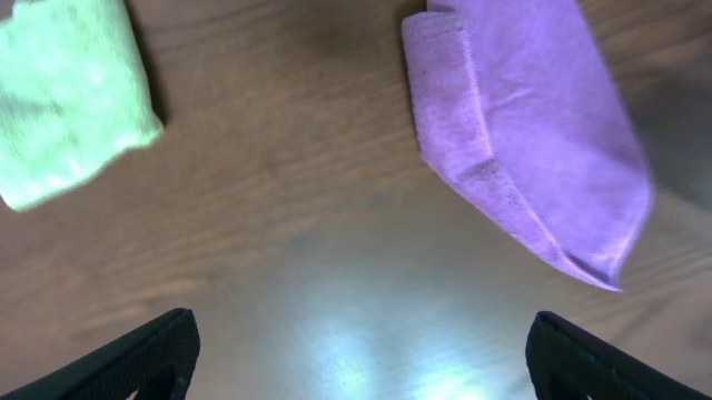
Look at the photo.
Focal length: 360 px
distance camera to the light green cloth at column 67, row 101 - 28.7 centimetres
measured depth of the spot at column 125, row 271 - 32.5 centimetres
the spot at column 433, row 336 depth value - 32.1 centimetres
